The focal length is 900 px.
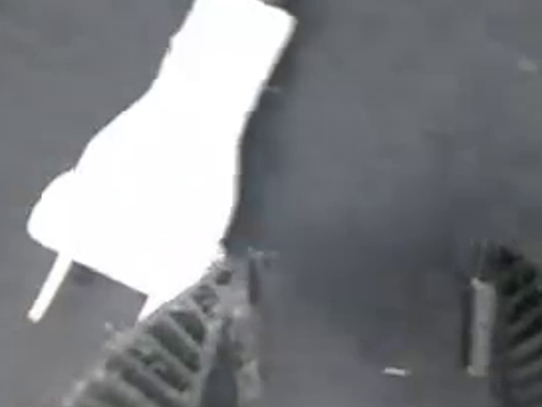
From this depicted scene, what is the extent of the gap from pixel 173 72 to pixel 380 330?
0.162ft

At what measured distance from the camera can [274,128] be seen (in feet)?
0.397

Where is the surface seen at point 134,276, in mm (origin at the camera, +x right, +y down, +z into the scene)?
(-19, 10, 128)

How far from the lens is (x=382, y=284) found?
131mm

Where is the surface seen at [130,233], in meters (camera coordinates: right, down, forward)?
(-0.019, 0.004, 0.125)

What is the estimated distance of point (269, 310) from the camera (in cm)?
13.4

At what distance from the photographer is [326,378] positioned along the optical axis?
13.9cm

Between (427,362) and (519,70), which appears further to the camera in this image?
(427,362)

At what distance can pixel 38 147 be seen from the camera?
124mm

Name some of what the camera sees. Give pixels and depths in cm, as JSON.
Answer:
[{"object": "white two-prong plug", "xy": [151, 177], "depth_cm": 12.1}]

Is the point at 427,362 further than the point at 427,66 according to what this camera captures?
Yes

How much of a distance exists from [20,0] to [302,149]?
0.040 meters

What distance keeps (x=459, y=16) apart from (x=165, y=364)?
56 millimetres

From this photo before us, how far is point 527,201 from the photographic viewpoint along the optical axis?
124 millimetres

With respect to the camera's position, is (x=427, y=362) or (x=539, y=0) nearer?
(x=539, y=0)

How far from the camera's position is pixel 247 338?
11.9 cm

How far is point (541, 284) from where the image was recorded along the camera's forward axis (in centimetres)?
11.4
